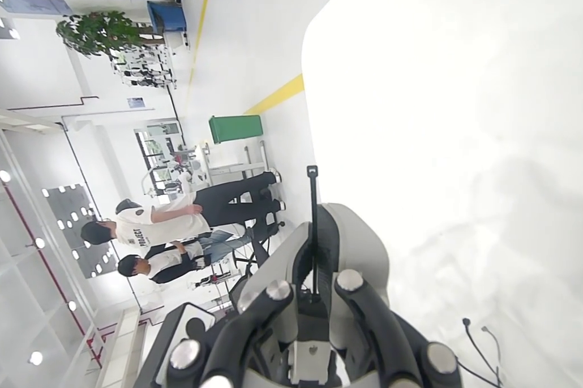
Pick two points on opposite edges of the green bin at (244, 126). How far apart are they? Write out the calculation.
Actual span ≈ 48.0 cm
Edge pixels: (210, 131), (260, 121)
Apparent span = √((260 - 210)² + (131 - 121)²) = 51 px
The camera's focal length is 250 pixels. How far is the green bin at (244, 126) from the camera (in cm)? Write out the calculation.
Distance = focal length × actual span / apparent span = 250 × 48.0 / 51 = 235.3 cm
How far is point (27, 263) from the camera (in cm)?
433.9
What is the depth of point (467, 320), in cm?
23.9
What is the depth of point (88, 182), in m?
5.31
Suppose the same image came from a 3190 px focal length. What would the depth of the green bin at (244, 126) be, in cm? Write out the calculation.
Distance = focal length × actual span / apparent span = 3190 × 48.0 / 51 = 3002.4 cm
